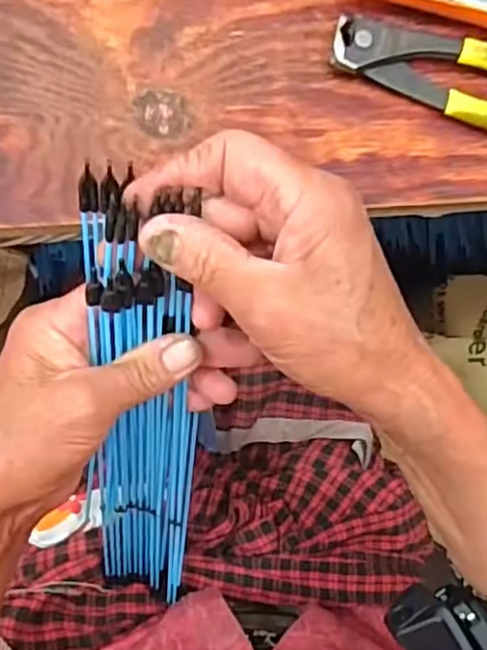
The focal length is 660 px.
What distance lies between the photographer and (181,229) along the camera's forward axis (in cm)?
26.8

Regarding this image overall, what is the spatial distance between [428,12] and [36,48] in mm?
220

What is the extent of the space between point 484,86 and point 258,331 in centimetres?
24.8

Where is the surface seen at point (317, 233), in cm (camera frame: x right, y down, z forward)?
(2.8, -3.3, 25.1)

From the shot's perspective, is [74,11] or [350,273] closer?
[350,273]

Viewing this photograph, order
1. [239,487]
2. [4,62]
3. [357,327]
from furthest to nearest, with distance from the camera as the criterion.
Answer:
[239,487]
[4,62]
[357,327]

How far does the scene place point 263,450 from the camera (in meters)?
0.560

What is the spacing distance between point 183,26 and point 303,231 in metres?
0.204

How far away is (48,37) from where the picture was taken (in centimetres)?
39.3

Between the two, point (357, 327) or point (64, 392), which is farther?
point (64, 392)

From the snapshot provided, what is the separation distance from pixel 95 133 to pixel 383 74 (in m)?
0.164

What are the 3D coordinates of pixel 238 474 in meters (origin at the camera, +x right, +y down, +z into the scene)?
(-0.004, 0.126, 0.543)

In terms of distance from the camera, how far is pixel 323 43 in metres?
0.404

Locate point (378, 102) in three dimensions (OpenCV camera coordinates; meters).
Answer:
(0.078, -0.124, 0.397)

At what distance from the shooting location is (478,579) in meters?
0.299

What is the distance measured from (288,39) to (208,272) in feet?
0.659

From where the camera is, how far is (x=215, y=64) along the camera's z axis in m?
0.397

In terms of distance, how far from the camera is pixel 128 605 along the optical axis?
474mm

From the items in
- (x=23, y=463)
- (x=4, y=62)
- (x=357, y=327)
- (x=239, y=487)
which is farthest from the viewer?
(x=239, y=487)

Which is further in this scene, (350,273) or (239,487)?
(239,487)

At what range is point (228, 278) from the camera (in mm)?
258

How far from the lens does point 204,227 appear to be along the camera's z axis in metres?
0.269

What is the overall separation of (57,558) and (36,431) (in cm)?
24.4
